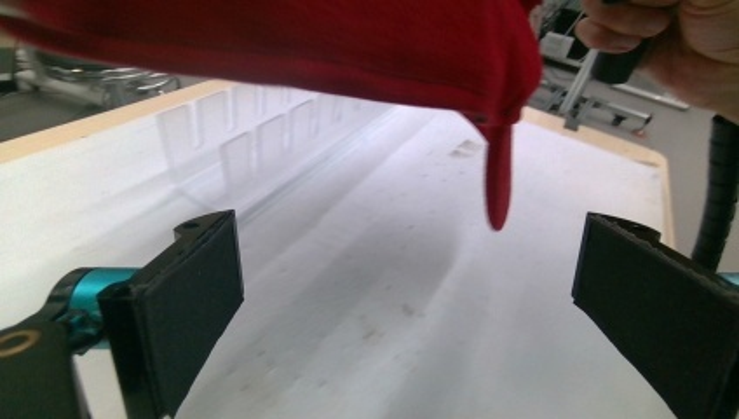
The distance separating the surface at (262, 341) and the surface at (56, 110) is roughly 181.9 centimeters.
The depth at the surface at (243, 159) is 27.7 centimeters.
Looking through the camera, the surface at (433, 376) is about 21.7 centimeters away.
From the camera's viewpoint, the farther of the surface at (436, 369) and the surface at (671, 318) is the surface at (436, 369).
The surface at (262, 341) sits 21.9 centimeters from the camera.
